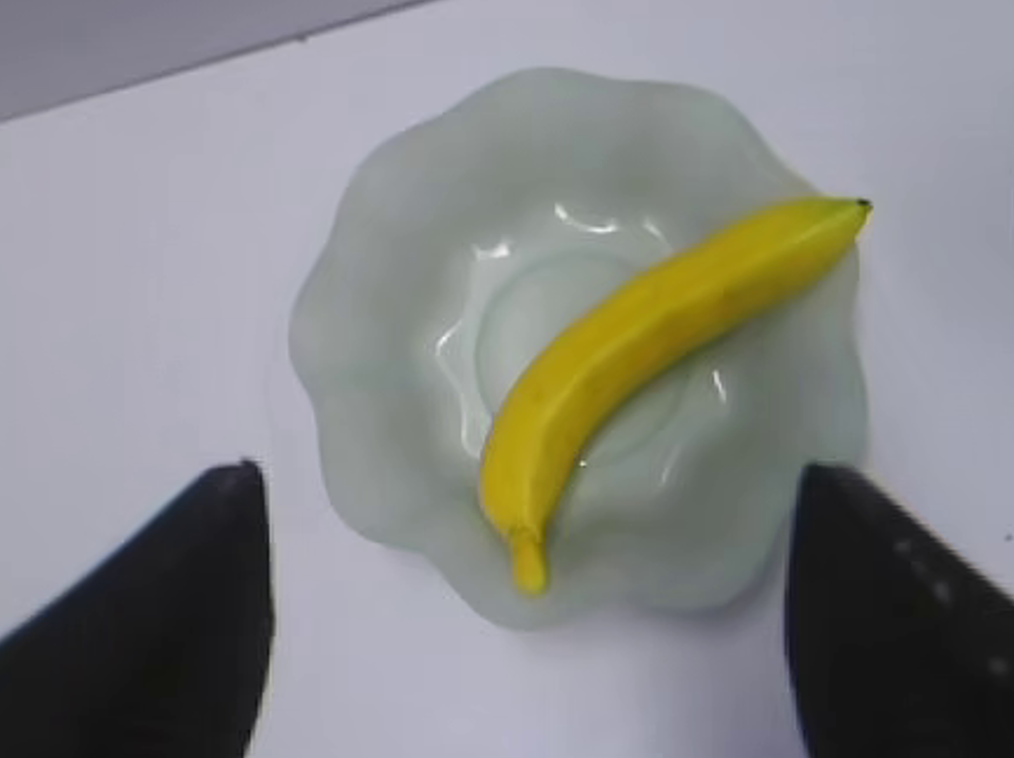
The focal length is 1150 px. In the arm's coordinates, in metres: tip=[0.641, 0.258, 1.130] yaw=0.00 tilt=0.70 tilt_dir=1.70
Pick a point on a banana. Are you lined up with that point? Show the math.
Banana: pixel (776, 251)
Where the gripper would land if lowered straight down: (612, 616)
Gap right in the picture ≈ 0.067 m
Gap up in the picture ≈ 0.129 m
Picture right, in the arm's axes = (cos(yaw), sin(yaw)) = (cos(0.00), sin(0.00)) = (1.000, 0.000)
Picture up, in the arm's axes = (-sin(yaw), cos(yaw)) = (0.000, 1.000)
Move = gap right × picture right + gap up × picture up = 0.067 × (1.000, 0.000) + 0.129 × (0.000, 1.000) = (0.067, 0.129) m
Goal = tip + move = (0.641, 0.258) + (0.067, 0.129) = (0.708, 0.387) m
Distance to move = √(0.067² + 0.129²) = 0.145 m
Lined up (within 0.02 m)? 0.145 ≥ 0.02, so no
